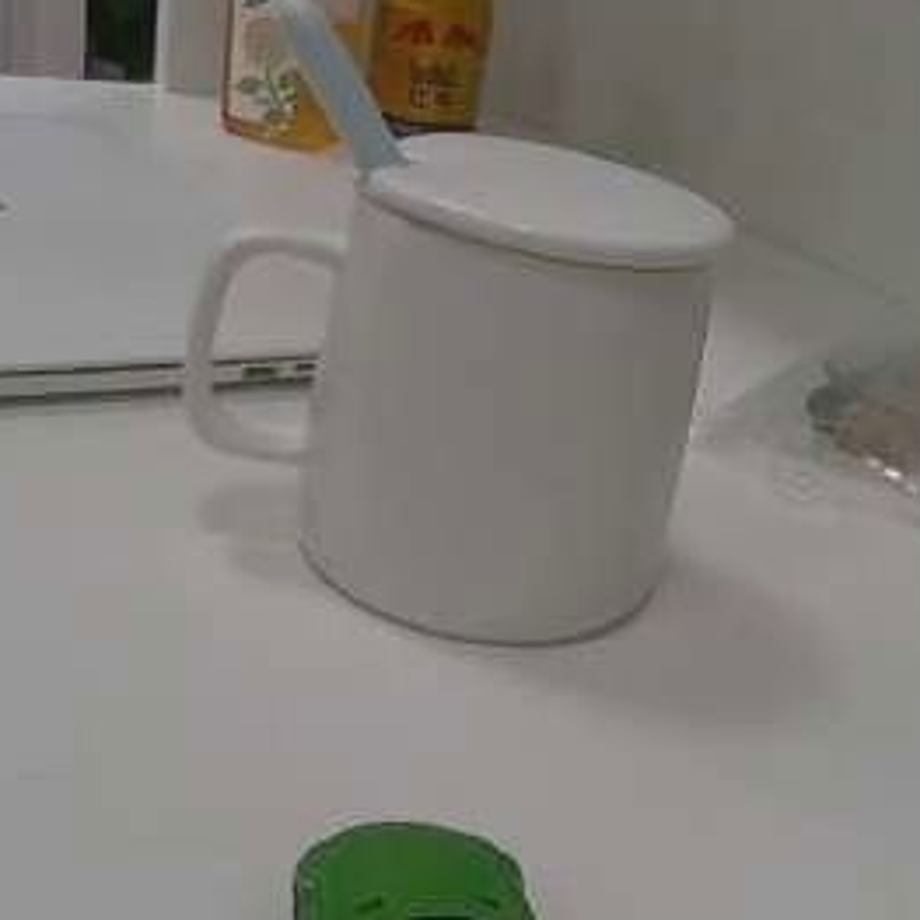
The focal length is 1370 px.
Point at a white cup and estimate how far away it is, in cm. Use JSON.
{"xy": [522, 288], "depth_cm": 27.9}
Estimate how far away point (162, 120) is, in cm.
73.3
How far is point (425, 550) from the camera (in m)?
0.309
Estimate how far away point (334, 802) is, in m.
0.260
